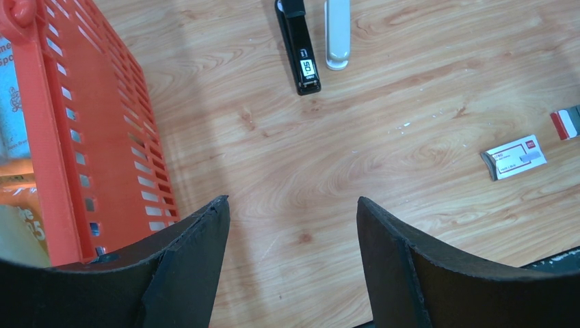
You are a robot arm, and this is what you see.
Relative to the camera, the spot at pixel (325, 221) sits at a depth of 368 millimetres.
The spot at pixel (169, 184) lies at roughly 365 millimetres from the camera.
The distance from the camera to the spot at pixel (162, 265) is 72 millimetres.
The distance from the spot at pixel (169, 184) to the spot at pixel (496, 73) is 455 millimetres.
